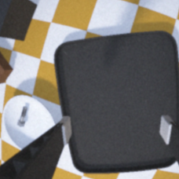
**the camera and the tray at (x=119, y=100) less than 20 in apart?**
Yes

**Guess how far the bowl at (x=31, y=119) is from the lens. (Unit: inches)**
Around 9.7 in

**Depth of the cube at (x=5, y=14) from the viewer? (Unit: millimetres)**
Around 166 mm

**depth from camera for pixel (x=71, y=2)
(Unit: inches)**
Around 8.2 in

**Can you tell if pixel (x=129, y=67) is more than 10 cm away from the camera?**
Yes

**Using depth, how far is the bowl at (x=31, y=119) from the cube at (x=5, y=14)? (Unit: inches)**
Around 6.4 in

